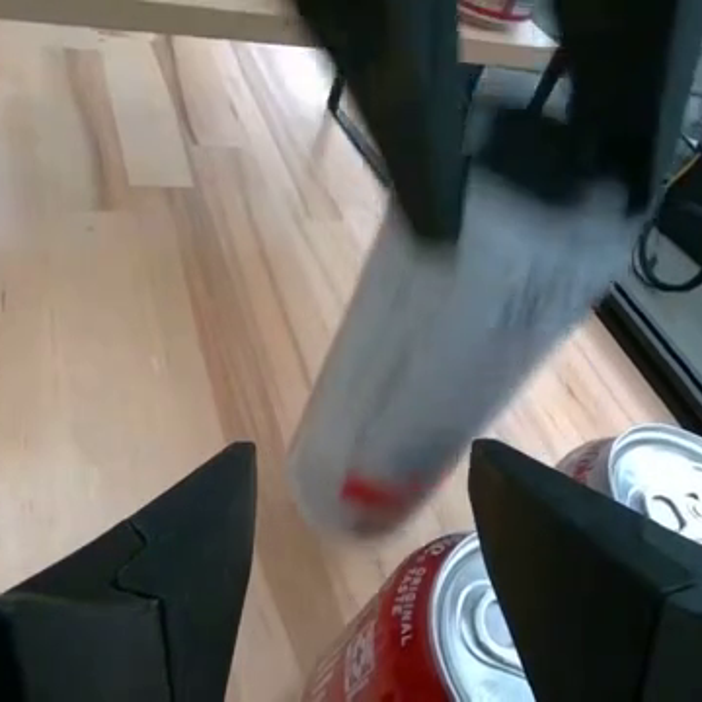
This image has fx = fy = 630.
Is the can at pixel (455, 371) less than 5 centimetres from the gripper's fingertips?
yep
